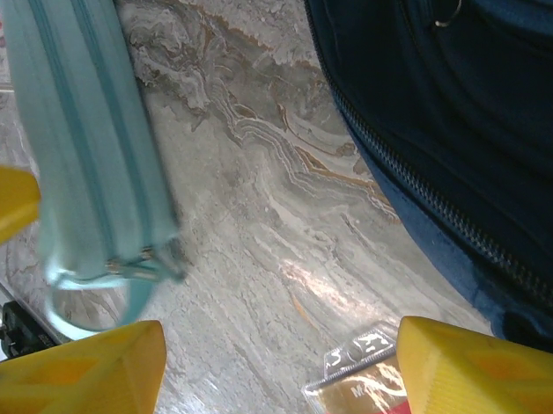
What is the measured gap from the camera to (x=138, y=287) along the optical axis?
261mm

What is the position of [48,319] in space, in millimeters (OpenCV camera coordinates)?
(-239, 118, 358)

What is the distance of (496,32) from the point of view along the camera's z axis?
0.424 feet

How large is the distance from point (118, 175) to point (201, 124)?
65mm

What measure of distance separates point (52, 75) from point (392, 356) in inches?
10.24

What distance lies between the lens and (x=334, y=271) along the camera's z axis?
17.7cm

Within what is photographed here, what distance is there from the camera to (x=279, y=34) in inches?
7.07

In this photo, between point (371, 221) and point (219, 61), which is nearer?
point (371, 221)

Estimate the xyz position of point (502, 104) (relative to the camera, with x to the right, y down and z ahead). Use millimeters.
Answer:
(86, -39, 130)

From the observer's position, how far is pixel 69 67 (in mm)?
224

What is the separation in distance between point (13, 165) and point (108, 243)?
0.23 meters

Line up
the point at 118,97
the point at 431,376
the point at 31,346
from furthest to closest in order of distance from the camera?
the point at 31,346 > the point at 118,97 > the point at 431,376

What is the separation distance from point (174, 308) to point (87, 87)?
0.534ft

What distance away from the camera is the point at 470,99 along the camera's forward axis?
13.5 cm

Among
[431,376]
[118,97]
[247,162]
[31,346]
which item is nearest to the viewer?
[431,376]

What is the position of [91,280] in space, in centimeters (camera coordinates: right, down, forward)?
(-11.7, 4.7, 21.6)

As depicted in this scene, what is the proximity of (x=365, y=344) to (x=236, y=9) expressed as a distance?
0.19 metres

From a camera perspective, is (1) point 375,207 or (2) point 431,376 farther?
(1) point 375,207

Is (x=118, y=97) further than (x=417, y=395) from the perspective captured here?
Yes

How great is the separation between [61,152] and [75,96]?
1.55 inches

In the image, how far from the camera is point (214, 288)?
0.737 ft

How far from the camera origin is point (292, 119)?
181 mm

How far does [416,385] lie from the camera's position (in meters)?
0.08
